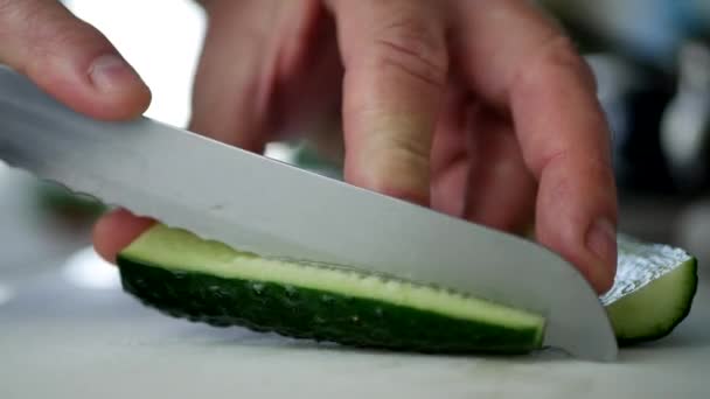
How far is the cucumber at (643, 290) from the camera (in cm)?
34.5
